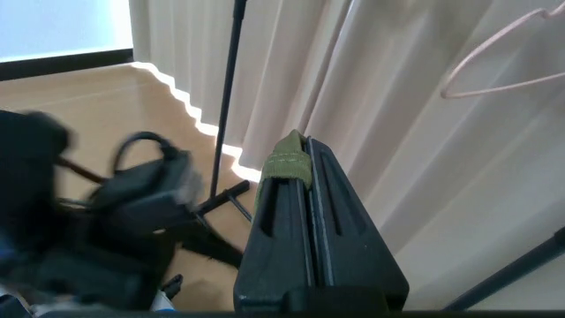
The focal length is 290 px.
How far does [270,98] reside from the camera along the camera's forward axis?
3.442 ft

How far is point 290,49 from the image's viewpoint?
2.988 feet

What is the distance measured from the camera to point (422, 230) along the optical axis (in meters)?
0.944

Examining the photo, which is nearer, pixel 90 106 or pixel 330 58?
pixel 330 58

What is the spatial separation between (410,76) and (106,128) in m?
1.290

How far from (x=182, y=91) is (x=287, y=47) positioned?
69.3cm

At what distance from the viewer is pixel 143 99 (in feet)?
4.934

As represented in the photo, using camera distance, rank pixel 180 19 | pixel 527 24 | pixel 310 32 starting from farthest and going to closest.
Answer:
1. pixel 180 19
2. pixel 310 32
3. pixel 527 24

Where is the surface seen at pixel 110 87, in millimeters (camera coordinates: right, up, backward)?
(-897, 378, -1520)

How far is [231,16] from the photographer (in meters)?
0.993

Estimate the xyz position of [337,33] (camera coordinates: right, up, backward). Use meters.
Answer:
(0.161, 0.352, -0.802)

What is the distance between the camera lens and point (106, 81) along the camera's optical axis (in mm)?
1544

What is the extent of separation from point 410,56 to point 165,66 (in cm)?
110.9

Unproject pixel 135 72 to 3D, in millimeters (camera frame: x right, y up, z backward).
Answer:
(-821, 491, -1632)

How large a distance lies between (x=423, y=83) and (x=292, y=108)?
0.438m

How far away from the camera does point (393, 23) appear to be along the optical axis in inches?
27.61

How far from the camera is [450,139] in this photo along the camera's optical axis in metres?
0.754

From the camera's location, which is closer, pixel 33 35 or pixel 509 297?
pixel 509 297

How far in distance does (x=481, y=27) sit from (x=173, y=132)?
1.240m

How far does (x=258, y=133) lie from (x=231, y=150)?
218mm

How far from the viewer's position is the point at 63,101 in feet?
4.587

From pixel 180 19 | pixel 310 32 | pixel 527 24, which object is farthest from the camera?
pixel 180 19

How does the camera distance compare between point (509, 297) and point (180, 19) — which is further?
point (180, 19)
